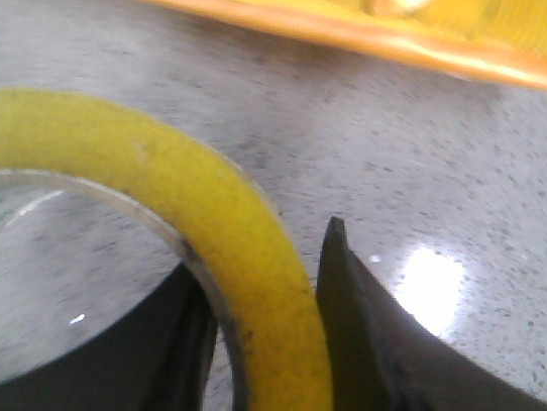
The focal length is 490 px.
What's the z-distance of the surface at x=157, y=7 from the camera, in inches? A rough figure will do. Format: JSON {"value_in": 10}
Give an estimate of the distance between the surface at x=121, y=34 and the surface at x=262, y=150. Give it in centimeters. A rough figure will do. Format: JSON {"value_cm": 10}
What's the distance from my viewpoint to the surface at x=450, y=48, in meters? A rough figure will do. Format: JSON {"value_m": 0.17}
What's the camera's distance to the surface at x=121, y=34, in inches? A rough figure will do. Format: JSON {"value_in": 10}
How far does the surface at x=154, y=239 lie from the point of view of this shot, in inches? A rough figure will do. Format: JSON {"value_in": 10}
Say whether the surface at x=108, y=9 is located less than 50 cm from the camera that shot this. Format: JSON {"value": true}
